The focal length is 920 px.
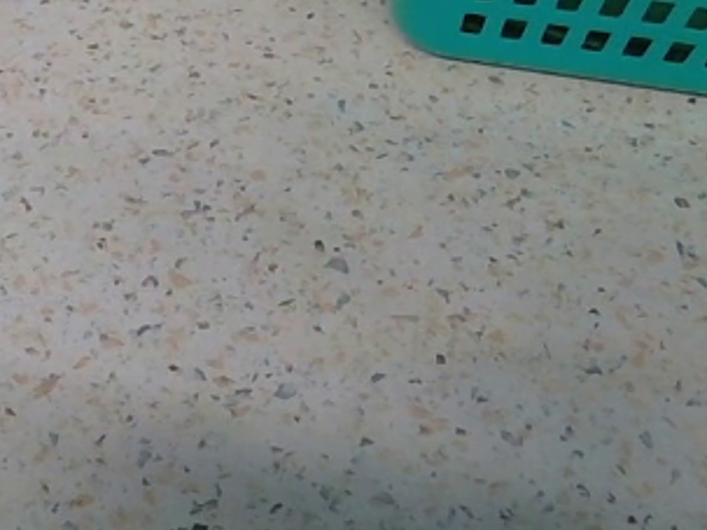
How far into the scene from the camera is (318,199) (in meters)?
0.225

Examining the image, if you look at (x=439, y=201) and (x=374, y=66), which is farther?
(x=374, y=66)

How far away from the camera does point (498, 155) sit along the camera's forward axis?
242 millimetres

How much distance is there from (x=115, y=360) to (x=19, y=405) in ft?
0.071

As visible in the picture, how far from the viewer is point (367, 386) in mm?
196

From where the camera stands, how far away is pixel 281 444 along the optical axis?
0.186m

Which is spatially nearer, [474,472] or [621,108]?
[474,472]

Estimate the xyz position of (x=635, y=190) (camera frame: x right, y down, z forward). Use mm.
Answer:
(71, -19, 240)

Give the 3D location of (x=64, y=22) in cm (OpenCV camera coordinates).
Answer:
(-8.4, -7.0, 25.3)

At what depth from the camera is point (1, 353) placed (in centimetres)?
18.9

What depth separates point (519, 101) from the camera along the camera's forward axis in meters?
0.255

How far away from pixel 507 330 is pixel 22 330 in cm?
10.7

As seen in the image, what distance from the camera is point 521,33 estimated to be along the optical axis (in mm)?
248

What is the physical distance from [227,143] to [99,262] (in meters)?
0.048

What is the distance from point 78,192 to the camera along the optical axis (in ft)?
0.712

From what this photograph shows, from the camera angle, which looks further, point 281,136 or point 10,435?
point 281,136

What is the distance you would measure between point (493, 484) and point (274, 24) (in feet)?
0.476

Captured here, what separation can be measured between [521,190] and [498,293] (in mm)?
33

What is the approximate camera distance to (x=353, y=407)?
0.193 metres

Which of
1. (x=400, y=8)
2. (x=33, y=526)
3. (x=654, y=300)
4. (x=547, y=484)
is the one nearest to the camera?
(x=33, y=526)

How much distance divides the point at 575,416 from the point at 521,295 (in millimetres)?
31

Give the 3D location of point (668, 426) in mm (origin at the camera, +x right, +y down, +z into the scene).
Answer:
(65, 33, 201)

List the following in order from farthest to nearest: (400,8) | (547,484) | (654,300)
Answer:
(400,8)
(654,300)
(547,484)
